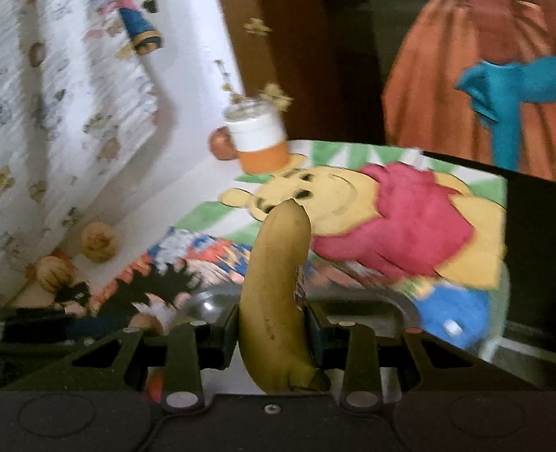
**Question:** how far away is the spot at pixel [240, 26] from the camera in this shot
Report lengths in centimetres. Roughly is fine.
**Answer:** roughly 43 centimetres

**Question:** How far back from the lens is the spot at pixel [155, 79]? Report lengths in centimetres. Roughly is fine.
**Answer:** roughly 44 centimetres

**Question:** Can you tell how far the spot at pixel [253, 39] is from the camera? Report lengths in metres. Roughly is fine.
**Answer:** roughly 0.43 metres

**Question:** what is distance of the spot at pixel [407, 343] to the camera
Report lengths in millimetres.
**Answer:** roughly 78 millimetres

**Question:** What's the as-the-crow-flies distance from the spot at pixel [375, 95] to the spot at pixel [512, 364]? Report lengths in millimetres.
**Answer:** roughly 845 millimetres

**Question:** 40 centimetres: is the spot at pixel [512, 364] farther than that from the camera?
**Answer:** yes

